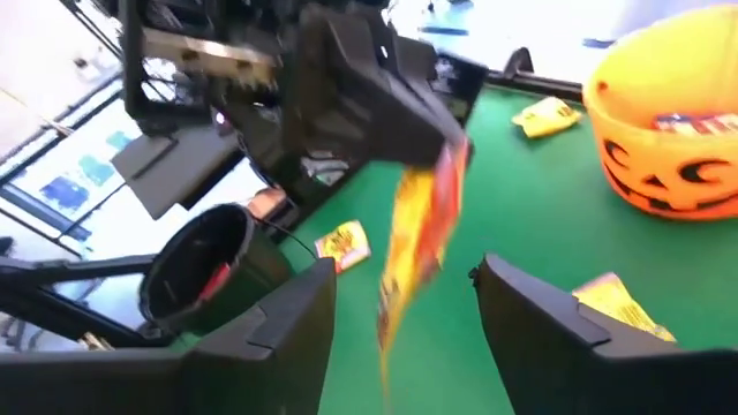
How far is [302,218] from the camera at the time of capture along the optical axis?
65.0 centimetres

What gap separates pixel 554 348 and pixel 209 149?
3.055 feet

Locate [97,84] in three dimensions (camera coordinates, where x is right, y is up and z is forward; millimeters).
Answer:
(-1943, 856, 2576)

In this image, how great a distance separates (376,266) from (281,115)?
1.232 ft

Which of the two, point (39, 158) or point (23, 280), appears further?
point (39, 158)

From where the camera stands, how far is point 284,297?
0.245ft

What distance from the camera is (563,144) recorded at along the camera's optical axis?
500mm

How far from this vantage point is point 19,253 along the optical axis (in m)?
2.629

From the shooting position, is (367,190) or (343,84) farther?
(367,190)

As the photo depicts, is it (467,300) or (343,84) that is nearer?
(343,84)

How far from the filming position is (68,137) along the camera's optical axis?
2584mm

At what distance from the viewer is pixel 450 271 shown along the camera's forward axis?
453mm

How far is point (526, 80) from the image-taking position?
601mm

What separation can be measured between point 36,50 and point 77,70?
0.708 feet

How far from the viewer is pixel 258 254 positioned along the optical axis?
46.4 centimetres

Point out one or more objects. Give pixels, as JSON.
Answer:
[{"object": "yellow candy packet", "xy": [418, 240]}]

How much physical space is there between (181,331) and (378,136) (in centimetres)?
42.2

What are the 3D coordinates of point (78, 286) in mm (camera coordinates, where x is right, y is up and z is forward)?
(-399, -106, 497)
